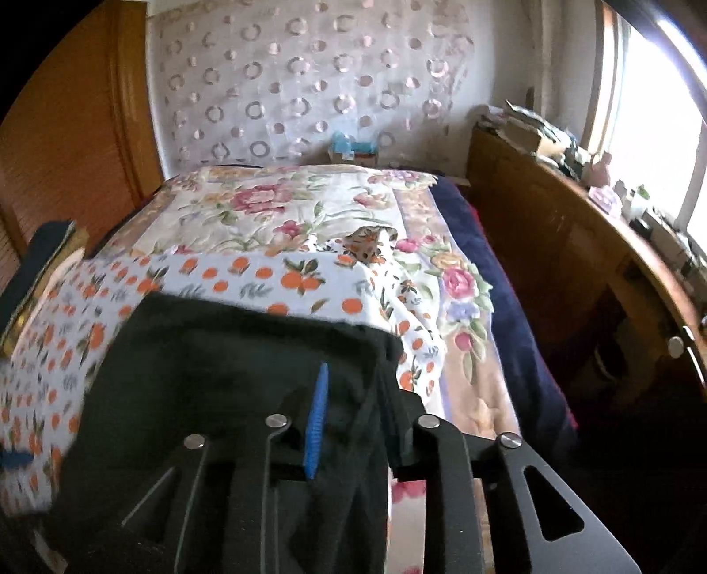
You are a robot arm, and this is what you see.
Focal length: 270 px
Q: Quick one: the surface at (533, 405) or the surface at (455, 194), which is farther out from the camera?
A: surface at (455, 194)
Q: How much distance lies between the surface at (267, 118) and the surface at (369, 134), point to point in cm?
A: 72.1
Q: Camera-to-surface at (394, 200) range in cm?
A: 102.8
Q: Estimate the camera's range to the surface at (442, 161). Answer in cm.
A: 174.6
